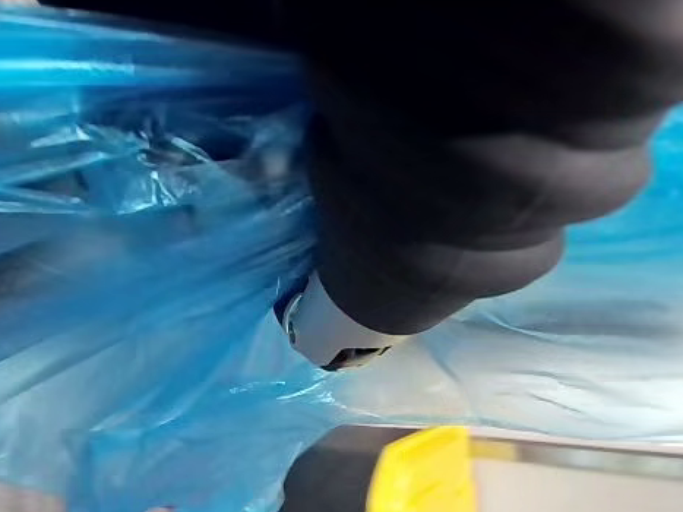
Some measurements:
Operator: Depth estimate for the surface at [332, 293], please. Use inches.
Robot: Roughly 3.7 inches from the viewpoint.
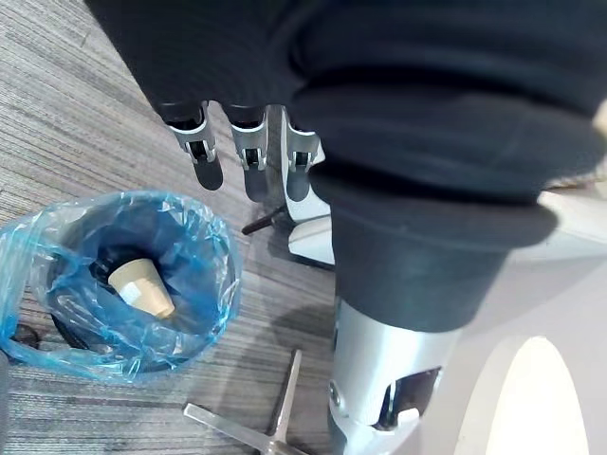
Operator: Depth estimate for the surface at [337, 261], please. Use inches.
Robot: Roughly 3.5 inches from the viewpoint.
